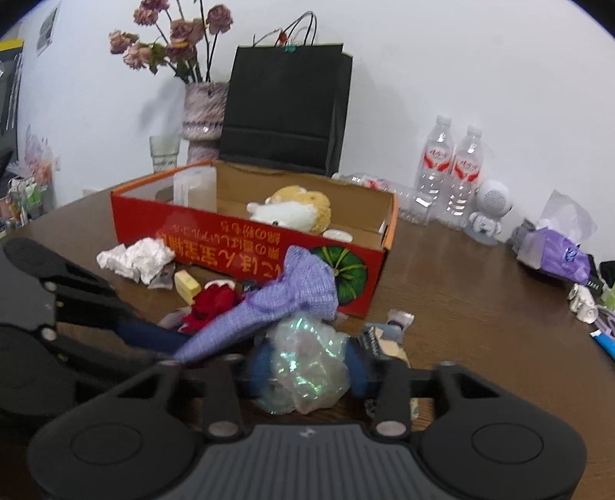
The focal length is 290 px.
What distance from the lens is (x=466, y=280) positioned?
0.361 meters

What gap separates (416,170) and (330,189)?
0.272m

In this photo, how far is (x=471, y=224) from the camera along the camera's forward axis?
1.793 ft

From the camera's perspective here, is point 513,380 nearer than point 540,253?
Yes

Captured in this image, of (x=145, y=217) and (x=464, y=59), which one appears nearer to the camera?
(x=145, y=217)

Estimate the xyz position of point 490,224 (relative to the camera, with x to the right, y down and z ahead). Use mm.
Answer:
(387, -112, 515)

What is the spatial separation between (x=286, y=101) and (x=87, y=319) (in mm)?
536

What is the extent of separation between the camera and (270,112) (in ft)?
1.704

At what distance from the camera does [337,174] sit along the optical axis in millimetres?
606

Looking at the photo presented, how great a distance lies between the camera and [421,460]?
0.045 meters

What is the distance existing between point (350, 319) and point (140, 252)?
22.0 centimetres

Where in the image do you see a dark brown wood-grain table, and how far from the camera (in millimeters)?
[461,292], 330 millimeters

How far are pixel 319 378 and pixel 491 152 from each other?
2.047 ft

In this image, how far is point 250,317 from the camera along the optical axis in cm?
15.4

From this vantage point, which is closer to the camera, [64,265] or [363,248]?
[64,265]

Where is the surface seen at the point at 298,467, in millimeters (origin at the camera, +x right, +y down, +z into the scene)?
(-2, 36, 45)

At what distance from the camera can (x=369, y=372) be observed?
0.309ft

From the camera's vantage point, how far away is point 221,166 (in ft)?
1.536
